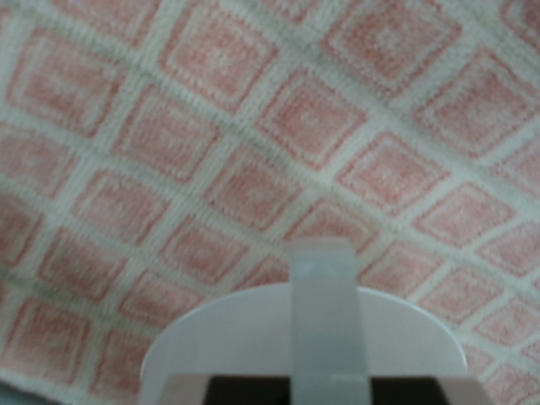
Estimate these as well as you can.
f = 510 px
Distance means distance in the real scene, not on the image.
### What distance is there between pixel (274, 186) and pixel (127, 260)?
4.4 cm

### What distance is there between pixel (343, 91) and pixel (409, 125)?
1.5 cm

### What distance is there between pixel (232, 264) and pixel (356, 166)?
4.1 cm

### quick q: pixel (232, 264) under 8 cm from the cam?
no

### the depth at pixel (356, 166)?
11.2 cm

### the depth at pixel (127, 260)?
13.0 cm

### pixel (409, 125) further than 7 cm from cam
yes

